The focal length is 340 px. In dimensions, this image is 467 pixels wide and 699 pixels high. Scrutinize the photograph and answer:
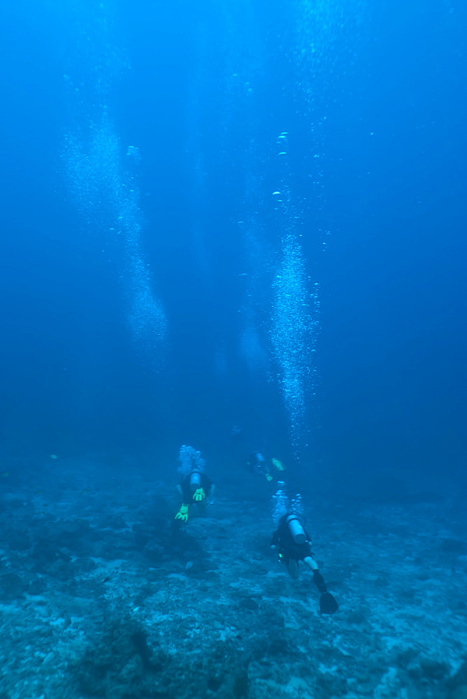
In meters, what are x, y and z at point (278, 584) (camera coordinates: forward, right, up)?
(5.92, 0.78, -4.07)

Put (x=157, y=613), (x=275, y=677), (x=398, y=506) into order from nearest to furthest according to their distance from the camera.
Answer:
(x=275, y=677) → (x=157, y=613) → (x=398, y=506)

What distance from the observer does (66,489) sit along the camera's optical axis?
1154 centimetres

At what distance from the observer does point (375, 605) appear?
5492mm

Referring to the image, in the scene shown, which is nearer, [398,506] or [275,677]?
[275,677]

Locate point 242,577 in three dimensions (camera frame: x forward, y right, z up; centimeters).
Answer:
(606, 17, -405)

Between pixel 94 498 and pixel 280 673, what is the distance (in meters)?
8.39

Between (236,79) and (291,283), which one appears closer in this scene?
(236,79)

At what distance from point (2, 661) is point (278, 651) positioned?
3.05 meters

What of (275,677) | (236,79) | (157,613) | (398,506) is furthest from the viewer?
(236,79)

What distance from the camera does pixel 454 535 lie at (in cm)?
986

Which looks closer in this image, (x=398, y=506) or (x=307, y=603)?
(x=307, y=603)

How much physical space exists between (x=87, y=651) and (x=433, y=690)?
388 cm

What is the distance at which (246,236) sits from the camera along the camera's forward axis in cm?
3172

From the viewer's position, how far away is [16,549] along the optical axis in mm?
6410

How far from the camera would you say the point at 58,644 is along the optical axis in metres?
3.89

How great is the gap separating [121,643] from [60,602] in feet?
4.80

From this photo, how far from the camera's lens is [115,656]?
371cm

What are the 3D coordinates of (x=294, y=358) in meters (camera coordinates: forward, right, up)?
(67.00, 12.01, -1.85)

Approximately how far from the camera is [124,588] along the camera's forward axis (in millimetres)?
5270

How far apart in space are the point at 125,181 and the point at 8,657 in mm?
26426

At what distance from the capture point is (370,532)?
31.6ft

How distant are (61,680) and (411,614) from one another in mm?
4959
